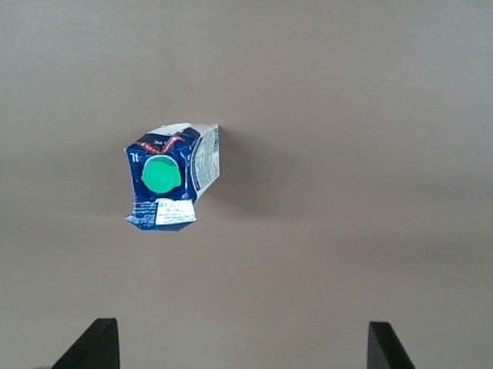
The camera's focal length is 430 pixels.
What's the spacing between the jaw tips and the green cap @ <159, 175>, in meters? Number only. 0.238
